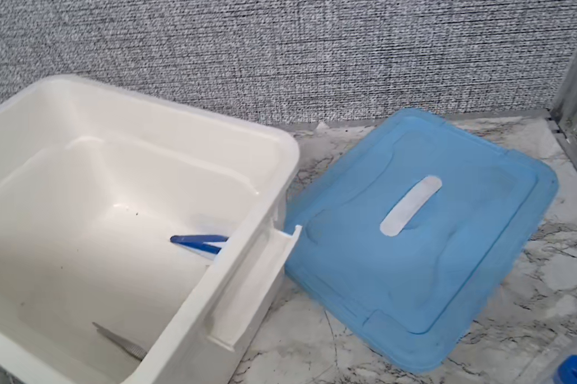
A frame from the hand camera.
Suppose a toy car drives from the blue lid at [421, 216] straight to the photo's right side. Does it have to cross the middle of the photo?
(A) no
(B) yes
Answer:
A
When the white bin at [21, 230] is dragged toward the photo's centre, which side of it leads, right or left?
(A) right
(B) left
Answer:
A
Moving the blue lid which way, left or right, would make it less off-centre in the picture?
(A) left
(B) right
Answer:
A
